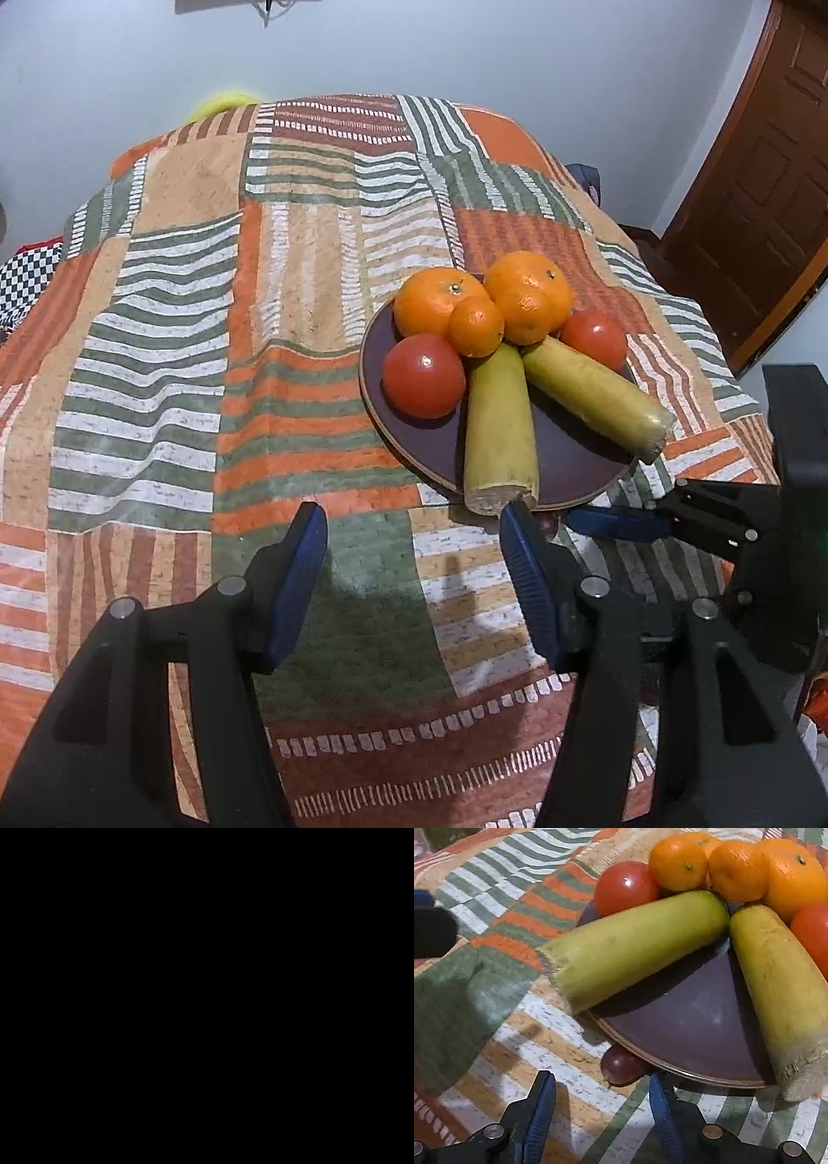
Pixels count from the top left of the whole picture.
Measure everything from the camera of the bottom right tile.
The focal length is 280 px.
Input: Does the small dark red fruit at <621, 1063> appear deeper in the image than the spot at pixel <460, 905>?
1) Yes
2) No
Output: 2) No
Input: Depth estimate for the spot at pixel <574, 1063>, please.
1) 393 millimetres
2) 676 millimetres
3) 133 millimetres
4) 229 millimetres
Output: 3) 133 millimetres
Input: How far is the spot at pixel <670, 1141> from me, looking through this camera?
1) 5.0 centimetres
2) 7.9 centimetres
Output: 2) 7.9 centimetres
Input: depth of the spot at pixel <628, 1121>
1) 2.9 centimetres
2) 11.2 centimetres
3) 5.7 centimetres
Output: 2) 11.2 centimetres
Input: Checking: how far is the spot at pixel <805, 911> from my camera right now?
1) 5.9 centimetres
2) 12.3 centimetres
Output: 2) 12.3 centimetres
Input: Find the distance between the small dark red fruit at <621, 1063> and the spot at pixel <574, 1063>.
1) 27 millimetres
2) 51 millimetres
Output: 1) 27 millimetres
